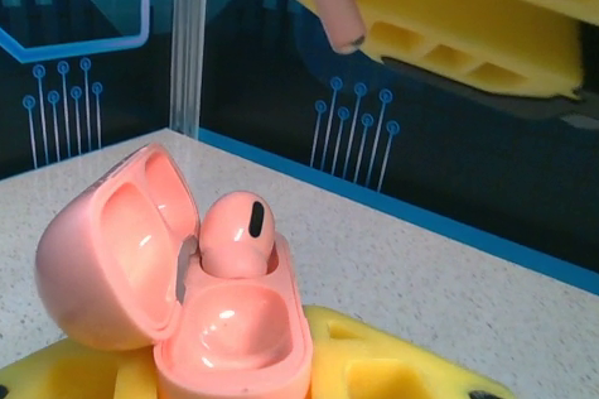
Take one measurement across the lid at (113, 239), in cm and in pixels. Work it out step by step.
Real size ≈ 2.1 cm
Edges: (79, 197), (176, 315)
Size in pixels = sqrt((176 - 79)^2 + (315 - 197)^2) = 153 px
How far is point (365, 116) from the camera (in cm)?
67.5
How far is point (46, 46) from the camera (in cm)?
64.8
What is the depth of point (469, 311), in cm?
45.5
